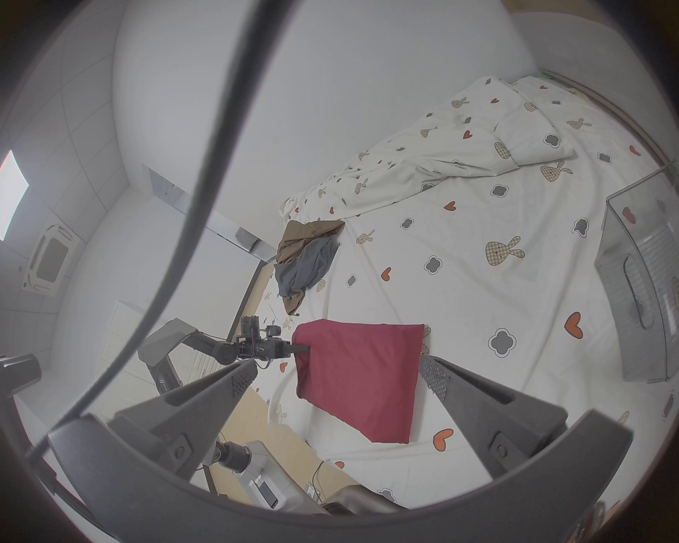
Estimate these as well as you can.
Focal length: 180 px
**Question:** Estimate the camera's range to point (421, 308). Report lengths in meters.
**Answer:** About 0.391 m.

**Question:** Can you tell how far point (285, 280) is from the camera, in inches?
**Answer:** About 31.3 in.

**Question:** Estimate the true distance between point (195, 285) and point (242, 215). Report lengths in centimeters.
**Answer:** About 168.1 cm.

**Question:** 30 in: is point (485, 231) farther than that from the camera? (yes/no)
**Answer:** No.

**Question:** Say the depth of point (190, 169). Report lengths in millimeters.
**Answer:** About 1439 mm.

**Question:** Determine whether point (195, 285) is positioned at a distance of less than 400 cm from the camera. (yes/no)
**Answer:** Yes.

